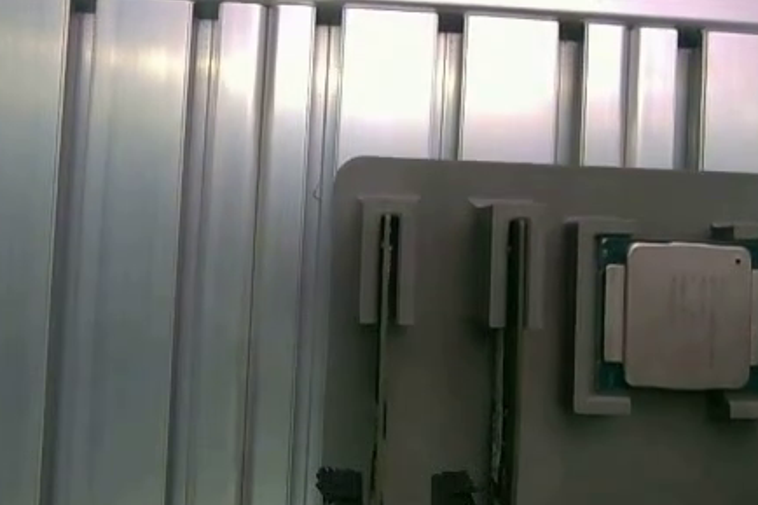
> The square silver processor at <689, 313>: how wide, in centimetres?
3.7 centimetres
